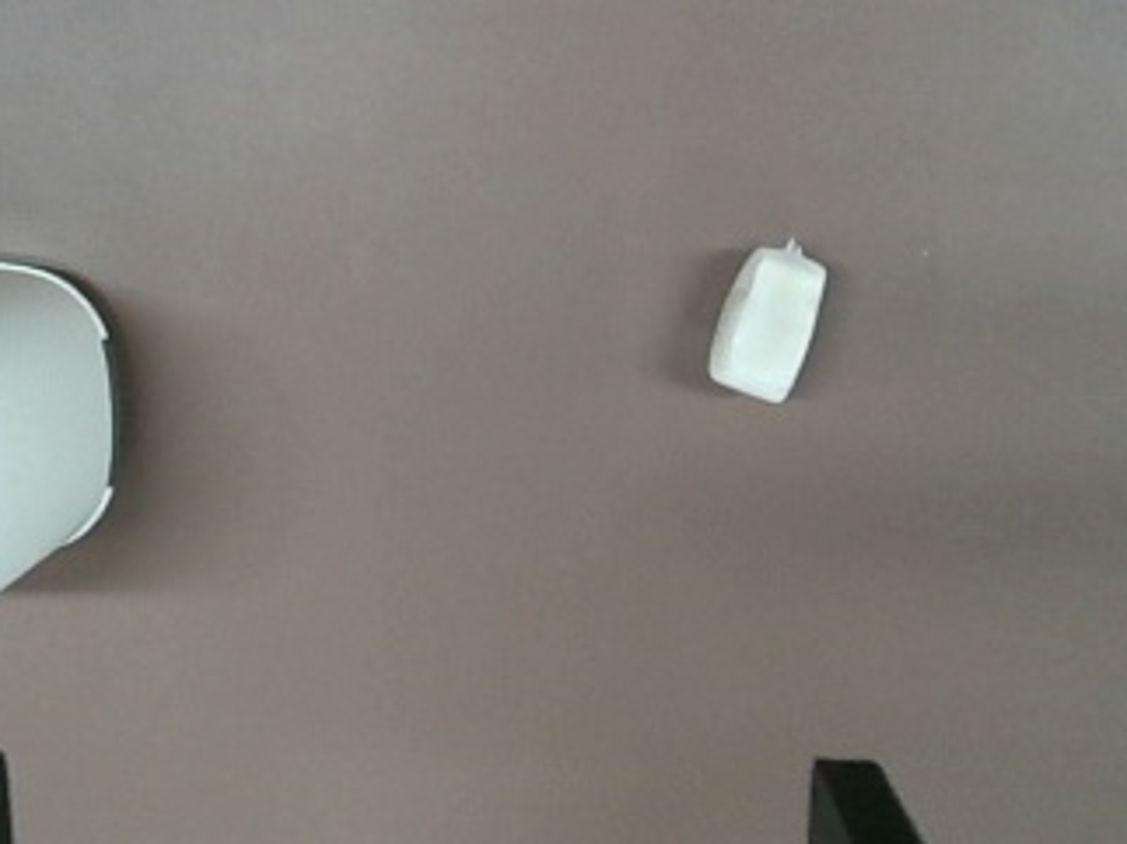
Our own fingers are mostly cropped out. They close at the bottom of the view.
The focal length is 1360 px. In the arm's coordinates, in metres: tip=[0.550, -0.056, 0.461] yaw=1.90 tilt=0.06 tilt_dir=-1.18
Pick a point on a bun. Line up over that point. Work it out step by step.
Bun: at (764, 323)
Spot straight below the gripper: (535, 368)
Gap right in the image ≈ 0.100 m
Gap up in the image ≈ 0.022 m
Image right, in the arm's axes = (cos(yaw), sin(yaw)) = (cos(1.90), sin(1.90)) = (-0.323, 0.946)
Image up, in the arm's axes = (-sin(yaw), cos(yaw)) = (-0.946, -0.323)
Move = gap right × image right + gap up × image up = 0.100 × (-0.323, 0.946) + 0.022 × (-0.946, -0.323) = (-0.053, 0.087) m
Goal = tip + move = (0.550, -0.056) + (-0.053, 0.087) = (0.497, 0.031) m
Distance to move = √((-0.053)² + 0.087²) = 0.102 m
Lined up before moving (within 0.02 m)? 0.102 ≥ 0.02, so no
